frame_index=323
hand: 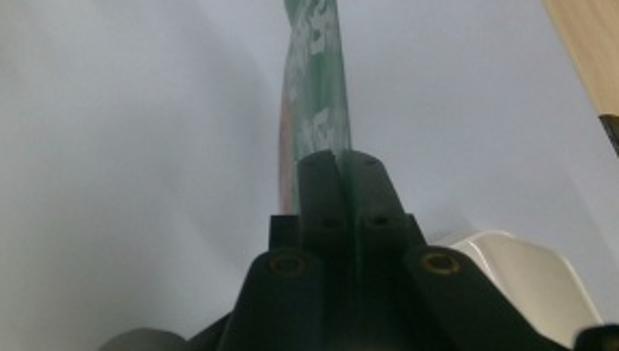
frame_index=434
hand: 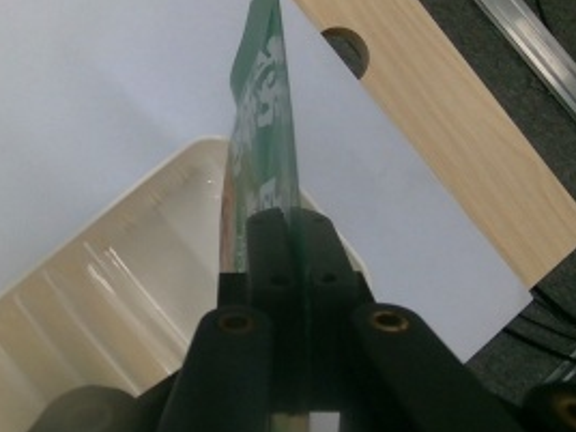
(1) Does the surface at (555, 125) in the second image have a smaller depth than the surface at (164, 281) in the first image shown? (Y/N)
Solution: N
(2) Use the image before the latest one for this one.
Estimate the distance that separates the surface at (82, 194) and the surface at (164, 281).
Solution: 8.9 centimeters
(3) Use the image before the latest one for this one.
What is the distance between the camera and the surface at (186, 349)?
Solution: 5.9 centimeters
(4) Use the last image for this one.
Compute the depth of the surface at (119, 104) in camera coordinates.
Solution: 33.1 centimeters
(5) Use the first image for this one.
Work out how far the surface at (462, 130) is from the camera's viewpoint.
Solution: 35.2 centimeters
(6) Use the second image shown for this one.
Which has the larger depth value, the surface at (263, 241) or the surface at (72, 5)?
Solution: the surface at (72, 5)
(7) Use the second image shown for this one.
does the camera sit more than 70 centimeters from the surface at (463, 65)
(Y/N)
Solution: N
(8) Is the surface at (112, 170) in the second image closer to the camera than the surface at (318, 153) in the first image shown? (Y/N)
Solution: N
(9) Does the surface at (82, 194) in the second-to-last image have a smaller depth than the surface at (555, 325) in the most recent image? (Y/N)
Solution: Y
